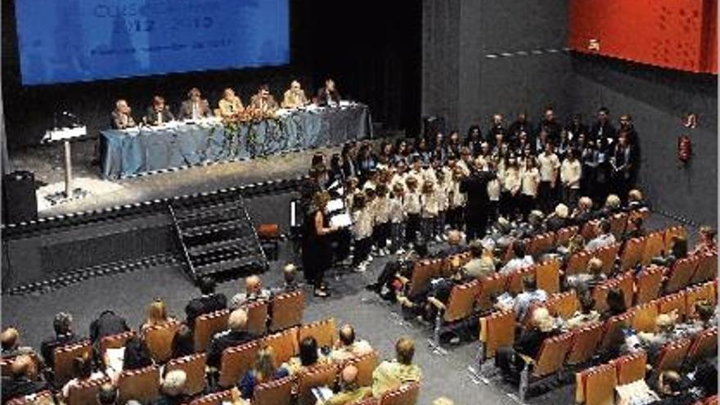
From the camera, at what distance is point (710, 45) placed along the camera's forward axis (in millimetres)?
14141

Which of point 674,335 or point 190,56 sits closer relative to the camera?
point 674,335

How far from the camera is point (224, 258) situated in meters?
13.5

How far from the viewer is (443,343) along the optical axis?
1098 centimetres

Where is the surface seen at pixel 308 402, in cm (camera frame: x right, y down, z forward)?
(-44, 167, 845)

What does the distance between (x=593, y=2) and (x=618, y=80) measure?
4.38 ft

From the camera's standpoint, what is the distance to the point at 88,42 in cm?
1552

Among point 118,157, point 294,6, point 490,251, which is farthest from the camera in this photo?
point 294,6

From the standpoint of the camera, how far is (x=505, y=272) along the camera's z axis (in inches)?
435

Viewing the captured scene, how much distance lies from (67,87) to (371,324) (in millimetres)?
7715

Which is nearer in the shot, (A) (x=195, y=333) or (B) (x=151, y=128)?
(A) (x=195, y=333)

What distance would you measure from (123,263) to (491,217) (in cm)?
525

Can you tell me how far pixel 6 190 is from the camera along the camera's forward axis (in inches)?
494

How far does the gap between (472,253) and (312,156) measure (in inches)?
214

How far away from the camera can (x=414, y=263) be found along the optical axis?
11250mm

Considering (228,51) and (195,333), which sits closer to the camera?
(195,333)

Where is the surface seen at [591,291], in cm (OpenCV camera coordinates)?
(236, 91, 1027)

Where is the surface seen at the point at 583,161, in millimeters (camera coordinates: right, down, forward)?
(3376, -617, 15211)

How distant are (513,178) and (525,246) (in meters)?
2.57

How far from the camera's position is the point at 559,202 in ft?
50.7

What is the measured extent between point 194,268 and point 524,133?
5.32 meters

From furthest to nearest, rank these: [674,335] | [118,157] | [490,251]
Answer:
[118,157] > [490,251] > [674,335]

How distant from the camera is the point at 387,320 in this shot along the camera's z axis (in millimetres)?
11664
